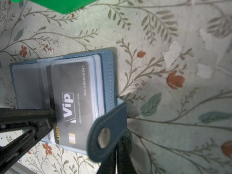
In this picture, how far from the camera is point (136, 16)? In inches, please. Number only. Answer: 3.1
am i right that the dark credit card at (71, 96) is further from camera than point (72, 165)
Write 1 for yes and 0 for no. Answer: 0
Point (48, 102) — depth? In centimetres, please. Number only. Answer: 11.4
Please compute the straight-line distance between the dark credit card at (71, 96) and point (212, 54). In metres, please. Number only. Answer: 0.119
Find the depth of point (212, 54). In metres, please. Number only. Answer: 0.064
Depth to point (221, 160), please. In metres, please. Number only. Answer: 0.070
